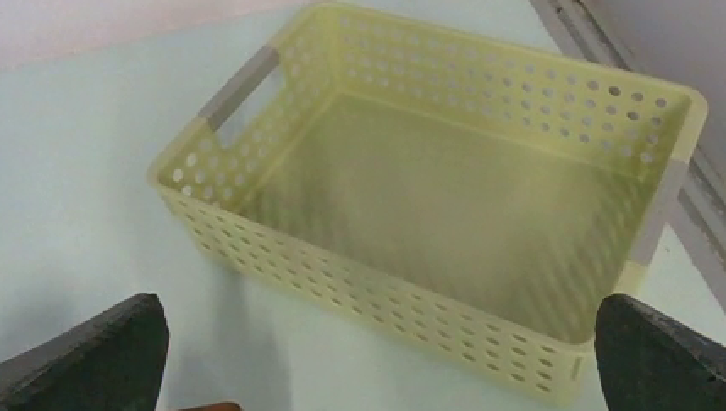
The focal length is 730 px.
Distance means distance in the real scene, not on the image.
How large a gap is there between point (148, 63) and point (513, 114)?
0.331m

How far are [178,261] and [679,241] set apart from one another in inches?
13.18

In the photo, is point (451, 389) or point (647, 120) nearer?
point (451, 389)

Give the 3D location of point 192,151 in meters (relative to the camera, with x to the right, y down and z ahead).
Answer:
(-0.109, -0.034, 0.470)

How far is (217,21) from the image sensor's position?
2.393 feet

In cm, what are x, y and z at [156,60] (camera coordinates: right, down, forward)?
(-18.3, -12.9, 65.6)

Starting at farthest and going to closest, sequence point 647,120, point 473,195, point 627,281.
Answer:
1. point 473,195
2. point 647,120
3. point 627,281

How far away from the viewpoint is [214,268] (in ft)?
1.624

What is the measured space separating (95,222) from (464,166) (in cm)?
27.2

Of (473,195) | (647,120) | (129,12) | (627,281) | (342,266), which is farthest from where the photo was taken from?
(129,12)

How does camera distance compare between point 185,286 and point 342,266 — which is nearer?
point 342,266

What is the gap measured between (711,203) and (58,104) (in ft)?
1.743

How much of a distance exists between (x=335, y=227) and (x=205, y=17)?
12.96 inches

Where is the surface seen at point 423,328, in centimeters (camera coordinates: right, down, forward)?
(3.4, 6.9, 40.5)

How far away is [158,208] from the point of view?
0.536 meters

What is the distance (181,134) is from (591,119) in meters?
0.271

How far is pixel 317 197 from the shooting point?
524 millimetres

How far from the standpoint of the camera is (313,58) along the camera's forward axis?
0.557 meters

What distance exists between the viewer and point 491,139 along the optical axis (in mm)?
539

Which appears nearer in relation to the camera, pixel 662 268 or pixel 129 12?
pixel 662 268

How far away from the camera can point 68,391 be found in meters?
0.104

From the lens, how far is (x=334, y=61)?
0.575 m

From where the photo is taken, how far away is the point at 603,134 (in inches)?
19.41
